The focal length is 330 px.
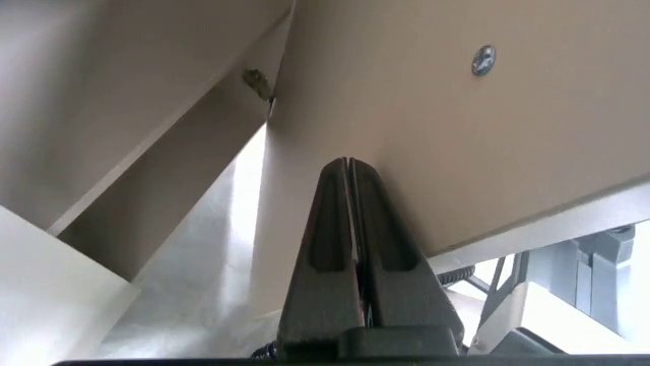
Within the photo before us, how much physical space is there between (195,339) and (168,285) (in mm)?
112

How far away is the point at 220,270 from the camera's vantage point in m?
0.658

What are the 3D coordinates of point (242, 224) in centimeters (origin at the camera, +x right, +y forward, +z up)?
(-17.5, 70.5, -7.7)

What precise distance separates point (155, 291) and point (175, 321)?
66 mm

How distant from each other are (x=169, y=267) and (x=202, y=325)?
126 mm

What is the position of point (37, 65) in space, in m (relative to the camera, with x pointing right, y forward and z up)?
(-0.270, 0.308, 0.115)

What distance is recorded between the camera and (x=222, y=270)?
65.9cm

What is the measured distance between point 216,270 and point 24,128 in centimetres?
42.9

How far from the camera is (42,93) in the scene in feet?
0.989

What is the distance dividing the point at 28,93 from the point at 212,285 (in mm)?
447

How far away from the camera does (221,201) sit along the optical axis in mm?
700

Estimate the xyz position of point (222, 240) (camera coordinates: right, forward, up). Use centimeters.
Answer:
(-20.8, 67.7, -10.8)

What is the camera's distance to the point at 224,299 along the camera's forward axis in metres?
0.649

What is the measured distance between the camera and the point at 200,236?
0.664 meters

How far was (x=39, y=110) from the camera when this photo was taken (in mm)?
298

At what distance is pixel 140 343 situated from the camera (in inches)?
22.63

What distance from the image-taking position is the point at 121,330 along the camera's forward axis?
0.572 meters

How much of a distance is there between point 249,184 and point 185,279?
231mm
